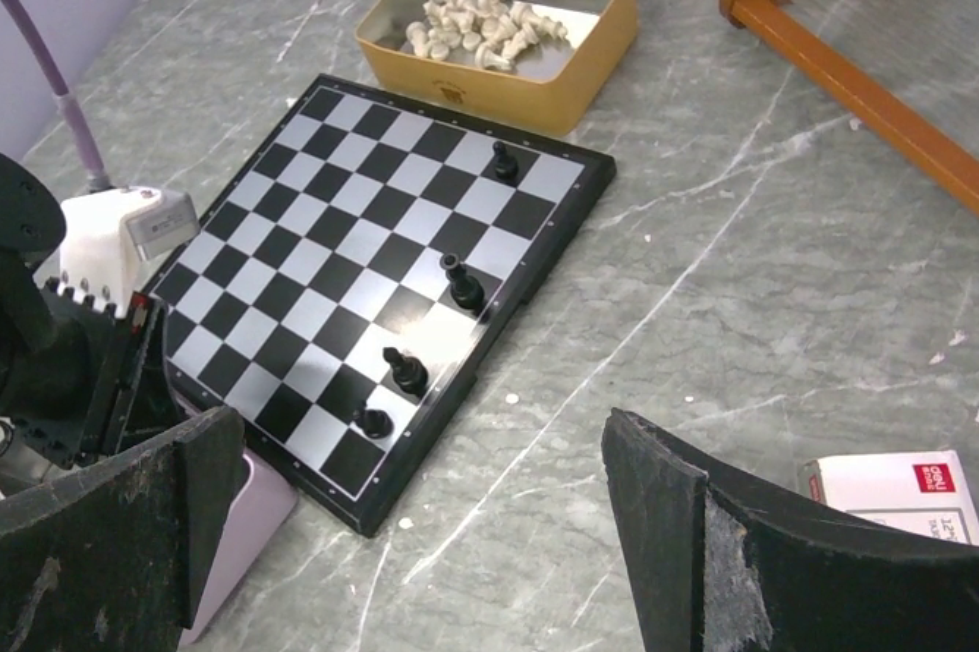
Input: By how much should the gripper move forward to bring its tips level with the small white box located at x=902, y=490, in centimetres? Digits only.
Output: 4.3
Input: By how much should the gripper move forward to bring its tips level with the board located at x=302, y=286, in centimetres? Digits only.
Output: 23.8
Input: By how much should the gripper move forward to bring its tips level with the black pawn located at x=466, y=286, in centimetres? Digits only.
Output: 19.6
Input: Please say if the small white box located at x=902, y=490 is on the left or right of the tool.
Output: right
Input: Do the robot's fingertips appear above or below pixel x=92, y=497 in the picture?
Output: above
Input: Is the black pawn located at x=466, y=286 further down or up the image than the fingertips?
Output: up
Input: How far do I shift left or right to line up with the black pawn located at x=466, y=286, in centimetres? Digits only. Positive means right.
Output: 1.8
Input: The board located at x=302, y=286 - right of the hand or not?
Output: no
